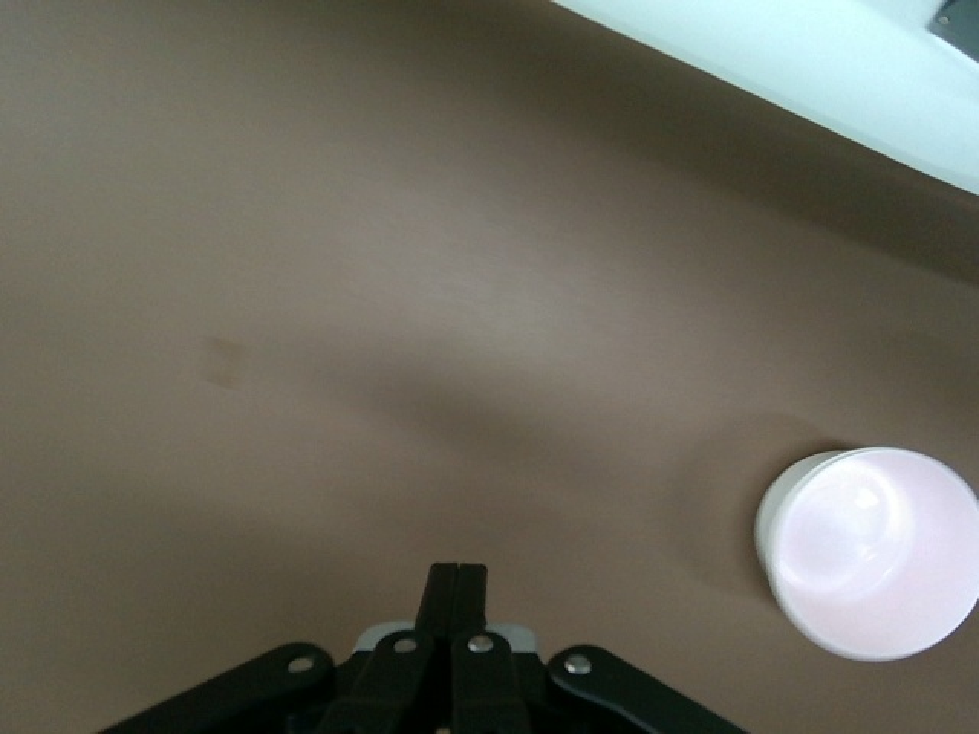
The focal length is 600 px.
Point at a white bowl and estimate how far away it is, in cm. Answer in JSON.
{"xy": [865, 531], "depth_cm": 37.0}
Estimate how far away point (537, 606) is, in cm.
38.3
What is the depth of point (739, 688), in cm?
38.8
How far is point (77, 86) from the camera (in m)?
0.353
